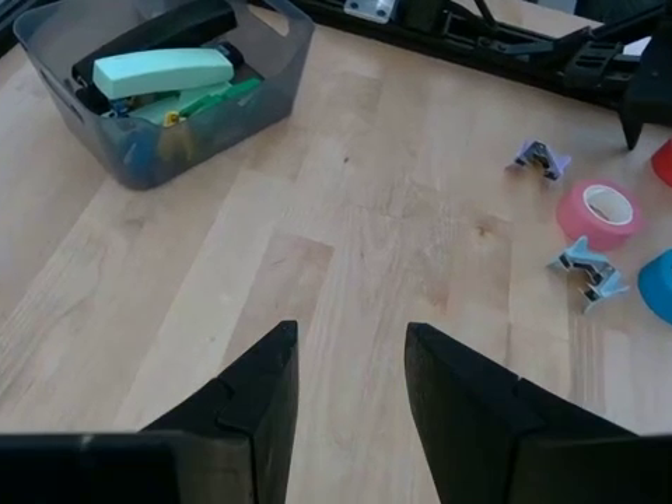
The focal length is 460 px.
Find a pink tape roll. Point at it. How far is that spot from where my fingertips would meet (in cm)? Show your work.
Where the fingertips would meet: pixel (349, 336), depth ~ 11.0 cm
Pink tape roll: pixel (598, 212), depth ~ 37.8 cm
Forward = object depth - fingertip depth = 37.8 - 11.0 = 26.8 cm
Right of the fingertips ~ 23.4 cm
Down from the fingertips ~ -5.7 cm
Total distance = sqrt(forward**2 + right**2 + down**2) = sqrt(26.8**2 + 23.4**2 + (-5.7)**2) = 36.0 cm
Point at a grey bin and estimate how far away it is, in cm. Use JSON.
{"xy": [69, 27], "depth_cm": 35.4}
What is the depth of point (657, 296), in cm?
35.0
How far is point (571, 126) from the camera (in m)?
0.465
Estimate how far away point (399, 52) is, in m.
0.496
